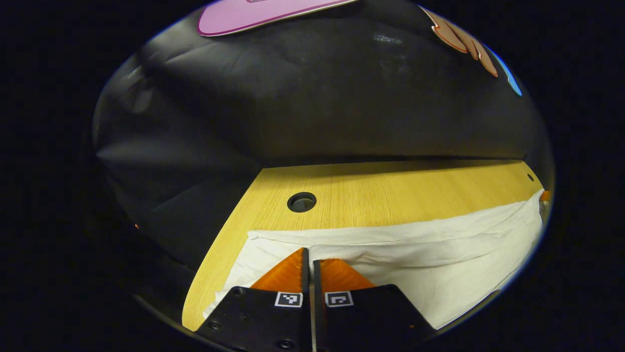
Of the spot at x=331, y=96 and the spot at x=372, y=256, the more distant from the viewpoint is the spot at x=331, y=96.
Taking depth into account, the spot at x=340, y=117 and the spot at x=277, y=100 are 12 centimetres apart.
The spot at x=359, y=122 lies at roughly 27 centimetres from the camera.
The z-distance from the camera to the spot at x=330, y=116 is 27 centimetres.
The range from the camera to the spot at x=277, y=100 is 25 centimetres.
